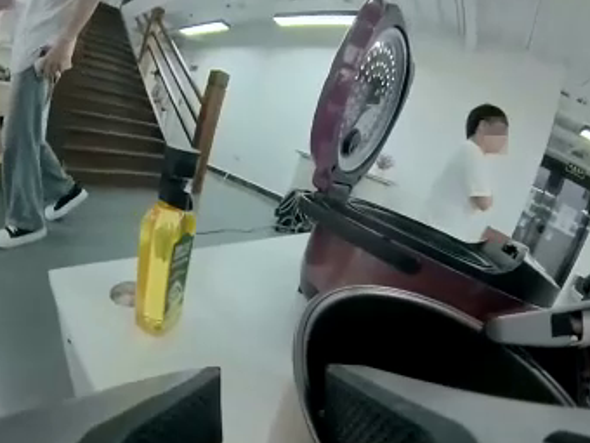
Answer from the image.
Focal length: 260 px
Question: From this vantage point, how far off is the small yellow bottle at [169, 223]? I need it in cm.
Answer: around 24.5 centimeters

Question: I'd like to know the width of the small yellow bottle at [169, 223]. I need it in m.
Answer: around 0.054 meters

